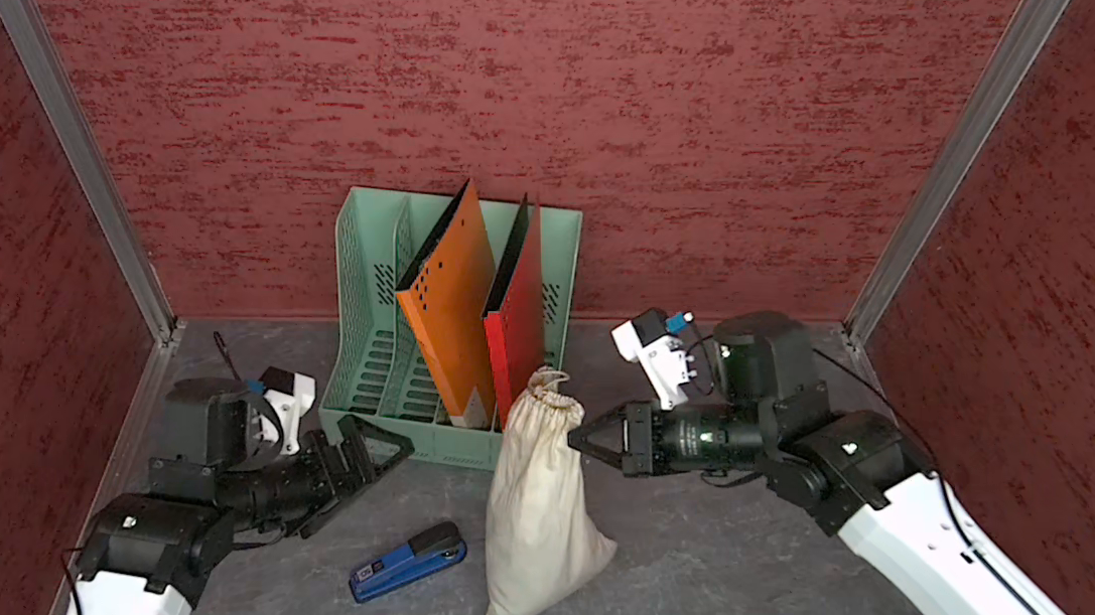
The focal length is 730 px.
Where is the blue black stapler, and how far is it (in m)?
(439, 547), 0.948 m
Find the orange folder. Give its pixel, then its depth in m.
(450, 288), 0.933 m
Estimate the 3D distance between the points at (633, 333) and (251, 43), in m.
0.62
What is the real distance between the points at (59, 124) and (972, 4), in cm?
114.3
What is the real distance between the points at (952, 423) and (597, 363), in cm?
51.1
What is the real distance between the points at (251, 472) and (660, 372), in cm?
35.8
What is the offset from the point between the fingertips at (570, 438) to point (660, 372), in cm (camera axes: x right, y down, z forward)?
7.1, -6.1, -5.8
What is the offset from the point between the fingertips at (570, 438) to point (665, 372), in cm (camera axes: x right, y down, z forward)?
7.6, -6.1, -5.5
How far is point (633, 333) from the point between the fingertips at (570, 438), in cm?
11.7
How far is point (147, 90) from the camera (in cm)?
95.4
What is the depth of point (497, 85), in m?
0.94
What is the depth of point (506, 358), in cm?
87.0
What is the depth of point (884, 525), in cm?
47.6
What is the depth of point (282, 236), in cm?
113.2
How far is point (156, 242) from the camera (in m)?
1.15
